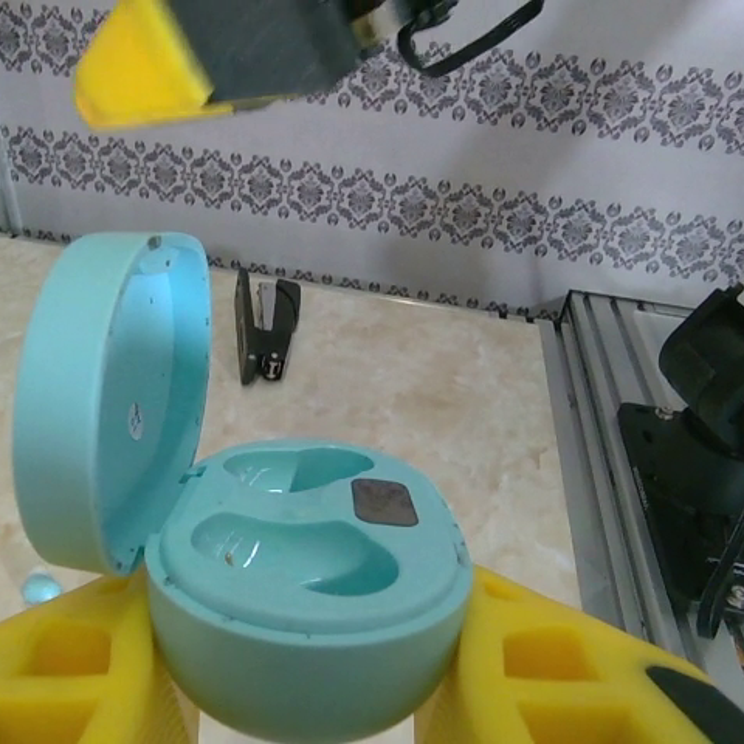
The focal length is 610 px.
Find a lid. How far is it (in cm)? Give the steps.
Position in the image: (103, 282)
Endpoints: (91, 569), (128, 235)
Span in the image = √((128 − 91)² + (569 − 235)²) = 336 px
True span ≈ 3.7 cm
Depth = focal length × true span ÷ span in the image = 610 × 3.7 ÷ 336 = 6.7 cm
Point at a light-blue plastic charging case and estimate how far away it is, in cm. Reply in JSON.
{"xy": [306, 608], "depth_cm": 6.0}
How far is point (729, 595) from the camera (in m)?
0.363
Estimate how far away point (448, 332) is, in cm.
61.2
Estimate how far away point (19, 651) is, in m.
0.064
